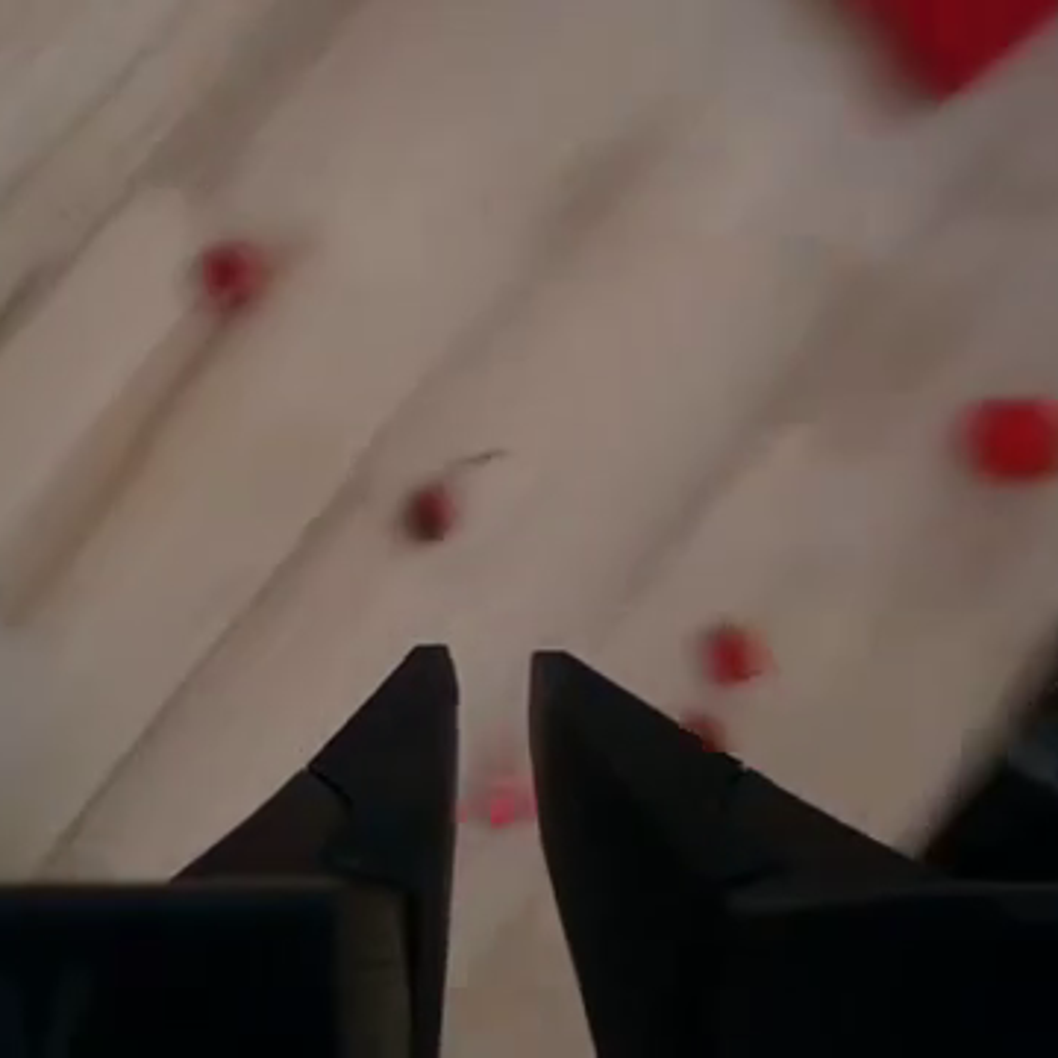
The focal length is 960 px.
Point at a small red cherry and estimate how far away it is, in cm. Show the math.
Position in the image: (1021, 427)
Opposite edges: (1022, 398), (1022, 480)
Apparent size = 480 - 398 = 82 px
True size ≈ 4.0 cm
Depth = focal length × true size / apparent size = 960 × 4.0 / 82 = 46.8 cm
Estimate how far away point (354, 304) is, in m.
0.390
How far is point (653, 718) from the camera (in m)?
0.086
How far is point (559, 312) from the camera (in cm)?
40.8
